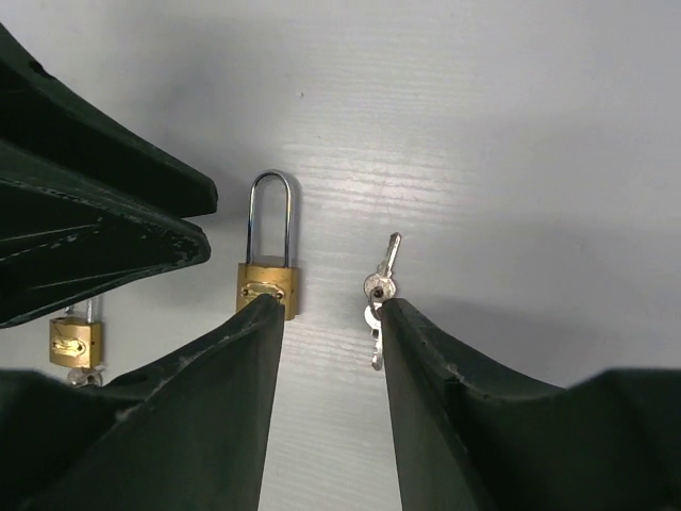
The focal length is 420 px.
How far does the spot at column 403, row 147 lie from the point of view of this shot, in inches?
7.8in

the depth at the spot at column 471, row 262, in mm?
193mm

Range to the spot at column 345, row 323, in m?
0.210m

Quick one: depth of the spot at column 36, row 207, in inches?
5.1in

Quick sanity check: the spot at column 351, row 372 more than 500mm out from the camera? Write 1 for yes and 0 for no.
0

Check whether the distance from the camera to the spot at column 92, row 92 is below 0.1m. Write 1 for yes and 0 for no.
0

